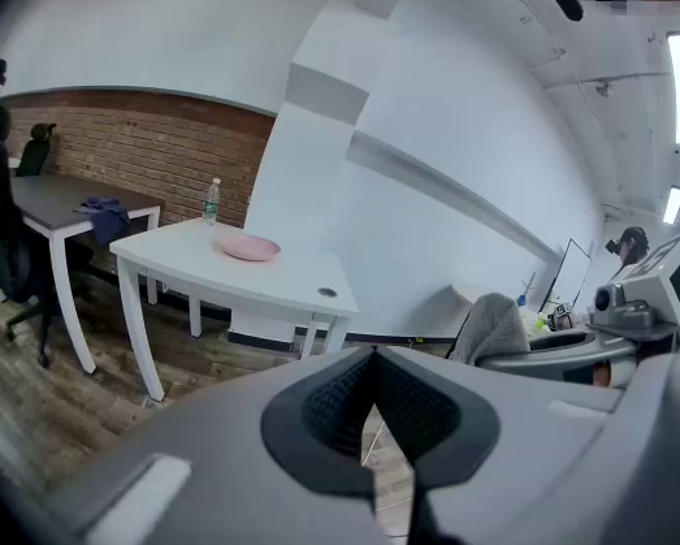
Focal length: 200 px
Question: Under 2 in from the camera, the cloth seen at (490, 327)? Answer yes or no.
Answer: No

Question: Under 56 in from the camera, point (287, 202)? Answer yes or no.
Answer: Yes

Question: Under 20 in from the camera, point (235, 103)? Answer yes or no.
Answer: No

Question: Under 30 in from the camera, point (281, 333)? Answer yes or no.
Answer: No

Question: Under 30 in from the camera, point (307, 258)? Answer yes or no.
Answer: No

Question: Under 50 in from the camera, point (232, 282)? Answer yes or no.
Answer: Yes

